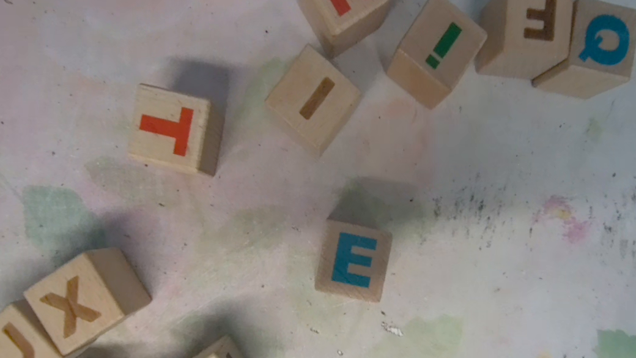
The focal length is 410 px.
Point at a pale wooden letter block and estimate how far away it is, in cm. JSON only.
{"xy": [93, 292], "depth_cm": 16.9}
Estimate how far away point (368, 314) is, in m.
0.208
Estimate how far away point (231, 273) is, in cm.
20.2
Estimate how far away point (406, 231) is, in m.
0.208
